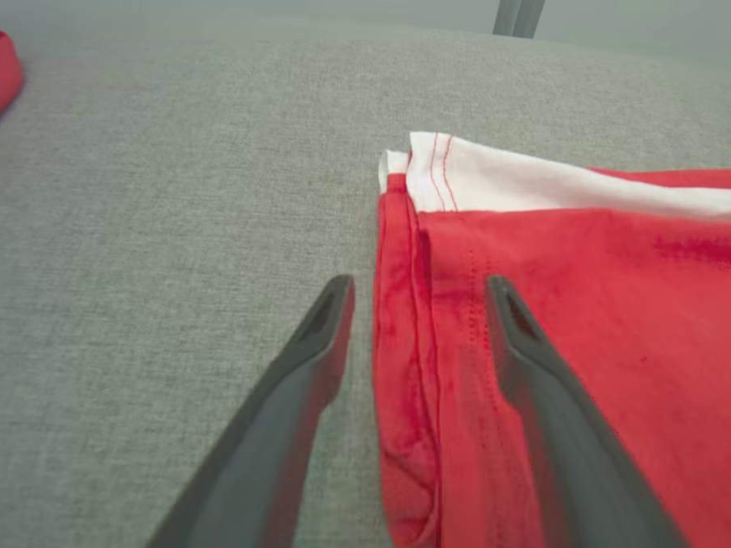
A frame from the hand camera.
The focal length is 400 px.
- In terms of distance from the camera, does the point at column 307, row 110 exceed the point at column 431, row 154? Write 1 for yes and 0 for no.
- 1
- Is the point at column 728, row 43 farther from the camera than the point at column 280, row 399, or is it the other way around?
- The point at column 728, row 43, it's more distant.
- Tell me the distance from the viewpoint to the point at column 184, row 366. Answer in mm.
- 124 mm or so.
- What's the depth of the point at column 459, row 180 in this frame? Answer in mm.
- Roughly 159 mm from the viewpoint.
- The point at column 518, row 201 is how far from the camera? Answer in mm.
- Roughly 156 mm.
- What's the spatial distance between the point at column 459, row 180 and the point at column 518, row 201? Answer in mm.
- About 25 mm.
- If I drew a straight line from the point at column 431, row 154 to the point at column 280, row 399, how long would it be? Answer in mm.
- They're about 122 mm apart.
